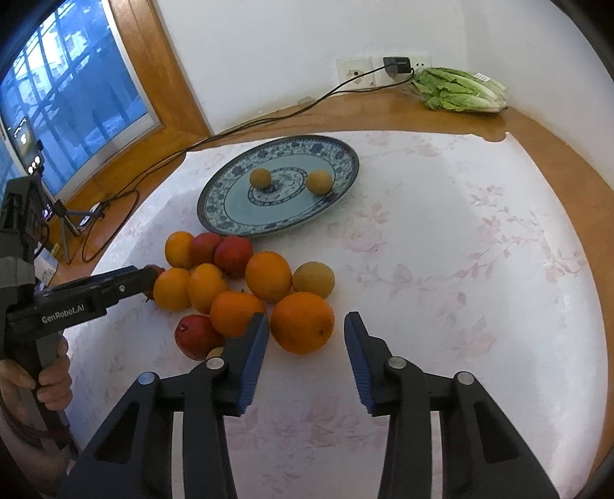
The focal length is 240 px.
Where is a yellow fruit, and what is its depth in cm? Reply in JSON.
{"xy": [314, 278], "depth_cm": 14.3}
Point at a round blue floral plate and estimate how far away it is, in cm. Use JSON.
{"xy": [229, 207], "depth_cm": 23.8}
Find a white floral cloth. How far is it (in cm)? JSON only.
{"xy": [455, 251], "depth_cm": 14.9}
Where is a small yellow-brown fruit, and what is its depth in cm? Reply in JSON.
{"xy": [318, 182], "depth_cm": 20.1}
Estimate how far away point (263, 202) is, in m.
0.229
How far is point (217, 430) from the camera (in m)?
0.047
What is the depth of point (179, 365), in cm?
14.5
